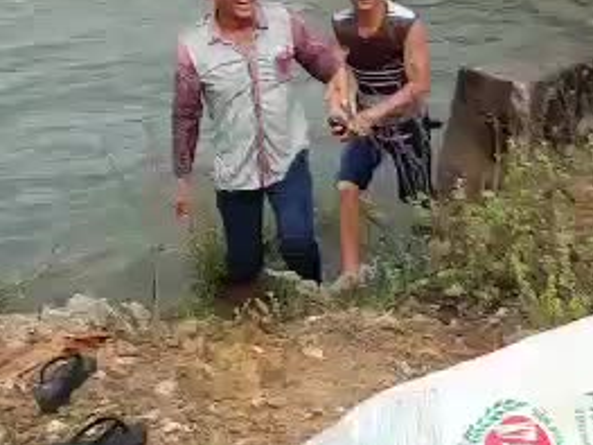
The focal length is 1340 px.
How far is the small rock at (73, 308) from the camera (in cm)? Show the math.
Edge pixels: (39, 311), (117, 317)
Physical span ≈ 29.6 cm
Span in the image = √((117 − 39)² + (317 − 311)²) = 78 px
Distance = focal length × physical span ÷ span in the image = 1340 × 29.6 ÷ 78 = 508.5 cm
